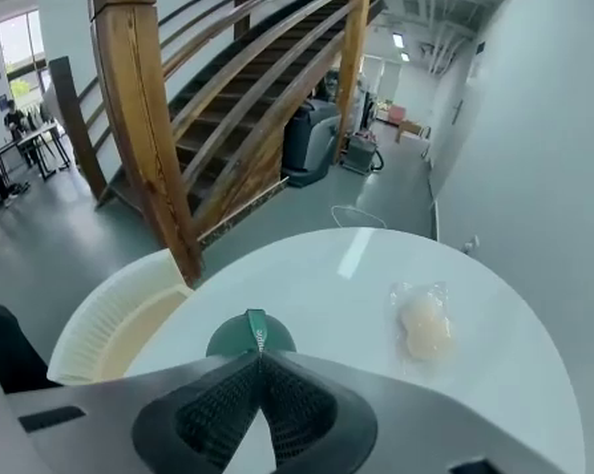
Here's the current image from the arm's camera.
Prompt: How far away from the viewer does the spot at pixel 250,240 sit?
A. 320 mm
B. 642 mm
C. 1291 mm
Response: C. 1291 mm

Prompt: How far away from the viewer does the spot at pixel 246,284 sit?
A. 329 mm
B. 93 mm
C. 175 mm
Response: C. 175 mm

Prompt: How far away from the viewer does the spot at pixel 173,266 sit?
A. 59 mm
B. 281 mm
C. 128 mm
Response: B. 281 mm

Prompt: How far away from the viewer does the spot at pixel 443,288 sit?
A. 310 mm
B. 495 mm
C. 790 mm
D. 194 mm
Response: D. 194 mm

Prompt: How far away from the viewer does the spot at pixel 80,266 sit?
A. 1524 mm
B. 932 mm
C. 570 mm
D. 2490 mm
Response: B. 932 mm

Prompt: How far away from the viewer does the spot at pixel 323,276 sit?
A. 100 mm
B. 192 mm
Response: B. 192 mm

